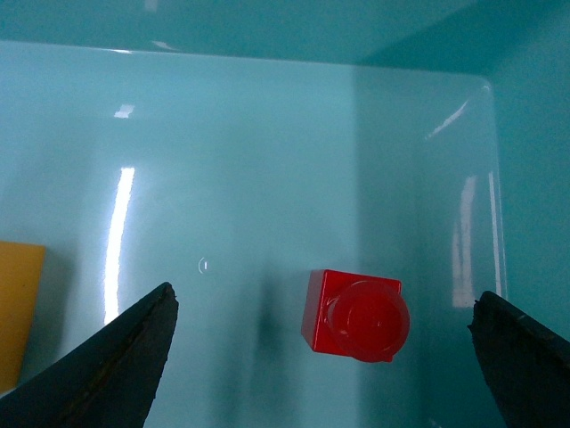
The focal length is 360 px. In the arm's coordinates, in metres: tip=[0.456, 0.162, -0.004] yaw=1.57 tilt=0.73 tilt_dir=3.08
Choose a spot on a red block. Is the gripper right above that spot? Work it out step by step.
Red block: pixel (356, 315)
Spot straight below the gripper: (307, 301)
Gap right in the picture ≈ 0.014 m
Gap up in the picture ≈ -0.004 m
Picture right, in the arm's axes = (cos(yaw), sin(yaw)) = (cos(1.57), sin(1.57)) = (0.001, 1.000)
Picture up, in the arm's axes = (-sin(yaw), cos(yaw)) = (-1.000, 0.001)
Move = gap right × picture right + gap up × picture up = 0.014 × (0.001, 1.000) + (-0.004) × (-1.000, 0.001) = (0.004, 0.014) m
Target = tip + move = (0.456, 0.162) + (0.004, 0.014) = (0.460, 0.176) m
Distance to move = √(0.004² + 0.014²) = 0.015 m
Lined up (within 0.02 m)? 0.015 < 0.02, so yes
